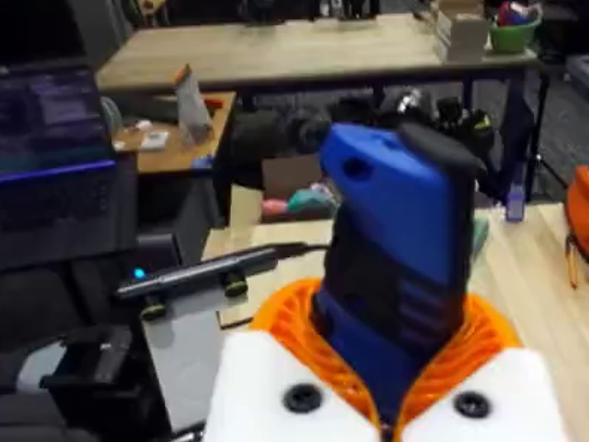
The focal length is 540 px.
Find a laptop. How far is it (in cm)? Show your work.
Position in the image: (34, 210)
Edges: (11, 72), (32, 265)
Size in the image = √((32 - 11)² + (265 - 72)²) = 194 px
Real size ≈ 38.5 cm
Distance from the camera = focal length × real size / size in the image = 540 × 38.5 / 194 = 107.2 cm
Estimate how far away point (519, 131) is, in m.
2.378
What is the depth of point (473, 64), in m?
2.126
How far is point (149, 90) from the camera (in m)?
2.039
